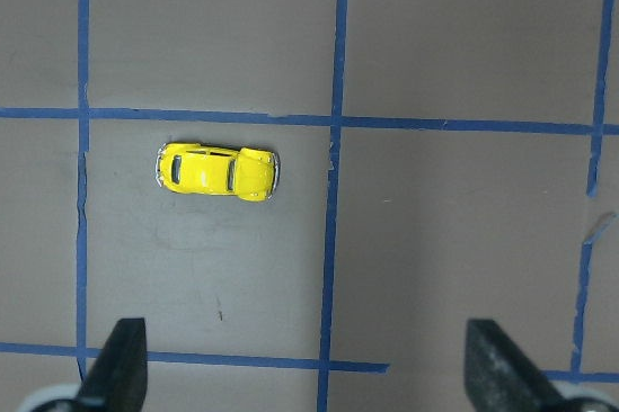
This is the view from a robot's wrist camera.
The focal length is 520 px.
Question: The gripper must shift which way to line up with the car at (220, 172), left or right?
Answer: Left

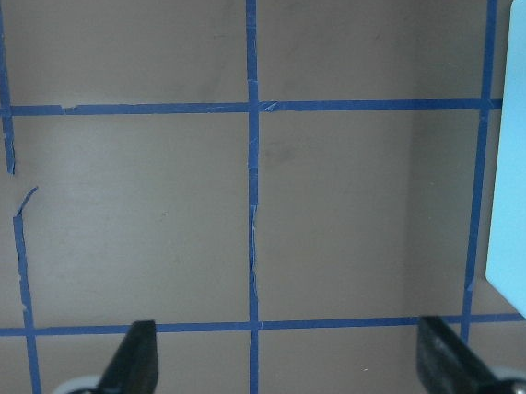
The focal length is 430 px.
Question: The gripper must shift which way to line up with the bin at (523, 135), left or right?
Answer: Right

